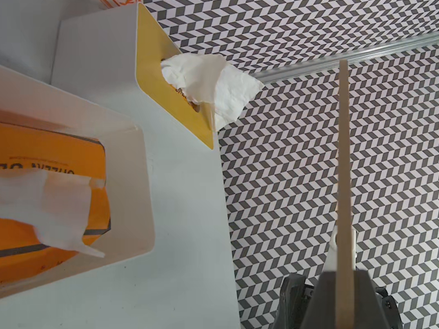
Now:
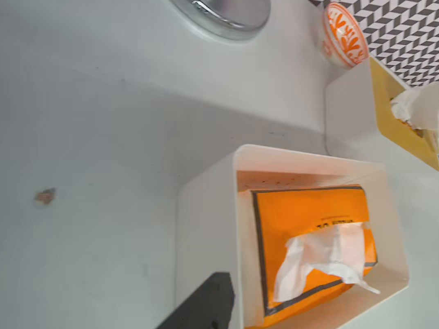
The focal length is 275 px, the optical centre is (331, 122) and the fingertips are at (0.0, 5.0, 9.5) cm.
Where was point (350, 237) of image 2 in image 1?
[60, 188]
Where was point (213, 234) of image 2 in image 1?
out of view
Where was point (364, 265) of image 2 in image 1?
[86, 230]
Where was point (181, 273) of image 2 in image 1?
out of view
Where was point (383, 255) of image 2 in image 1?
[119, 223]
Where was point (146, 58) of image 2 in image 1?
out of view
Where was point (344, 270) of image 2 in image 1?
[40, 224]
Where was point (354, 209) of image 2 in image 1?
[80, 161]
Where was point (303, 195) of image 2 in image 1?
out of view
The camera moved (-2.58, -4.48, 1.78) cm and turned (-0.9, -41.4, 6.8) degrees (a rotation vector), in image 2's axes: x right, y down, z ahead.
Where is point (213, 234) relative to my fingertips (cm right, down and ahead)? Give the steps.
Match in image 1: out of view, so can't triangulate
Estimated depth ~ 19.3 cm
Right of the camera ~ -8.4 cm
Down from the camera ~ 7.4 cm
From the fingertips = (right, down, depth) - fingertips = (-8.4, 7.4, 19.3) - (0.0, 5.0, 9.5) = (-8.4, 2.4, 9.8) cm
Would the fingertips close on that exact spot? no
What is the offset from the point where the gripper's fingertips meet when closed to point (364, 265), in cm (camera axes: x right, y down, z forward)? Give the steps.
Match in image 1: (86, 230)
Lens distortion: small, but non-square pixels can throw off triangulation
Estimated depth ~ 26.8 cm
Right of the camera ~ 3.1 cm
Down from the camera ~ 13.0 cm
From the fingertips = (right, down, depth) - fingertips = (3.1, 13.0, 26.8) - (0.0, 5.0, 9.5) = (3.1, 8.0, 17.3) cm
Would the fingertips close on that exact spot? no
